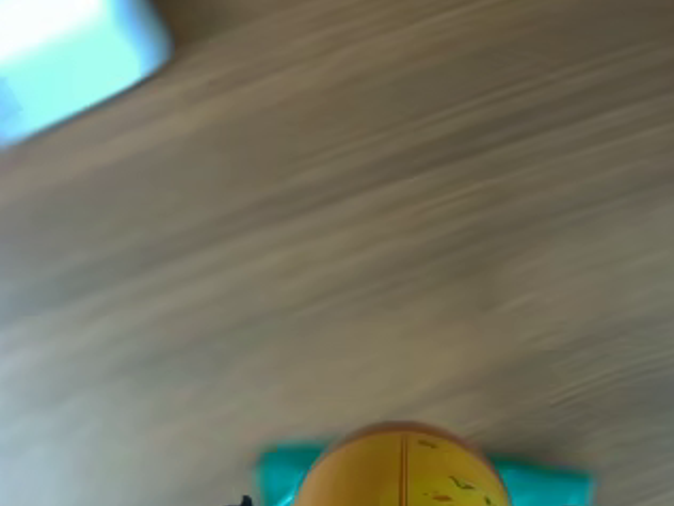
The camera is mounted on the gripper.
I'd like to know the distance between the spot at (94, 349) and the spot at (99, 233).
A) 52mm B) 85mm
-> A
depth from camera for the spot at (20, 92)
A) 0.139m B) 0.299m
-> B
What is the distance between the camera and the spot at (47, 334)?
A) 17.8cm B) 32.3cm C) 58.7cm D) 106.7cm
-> B
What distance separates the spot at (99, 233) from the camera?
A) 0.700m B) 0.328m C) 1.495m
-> B
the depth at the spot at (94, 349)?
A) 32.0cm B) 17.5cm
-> A
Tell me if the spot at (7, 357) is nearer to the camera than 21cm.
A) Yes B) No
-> B
